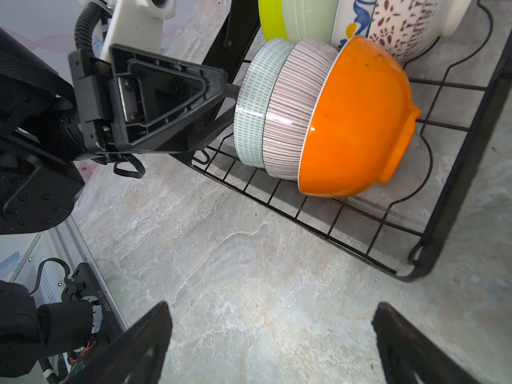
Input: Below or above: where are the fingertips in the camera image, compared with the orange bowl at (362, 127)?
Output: Below
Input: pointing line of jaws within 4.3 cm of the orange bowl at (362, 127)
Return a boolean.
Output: False
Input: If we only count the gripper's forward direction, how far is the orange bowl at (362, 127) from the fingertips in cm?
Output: 8.0
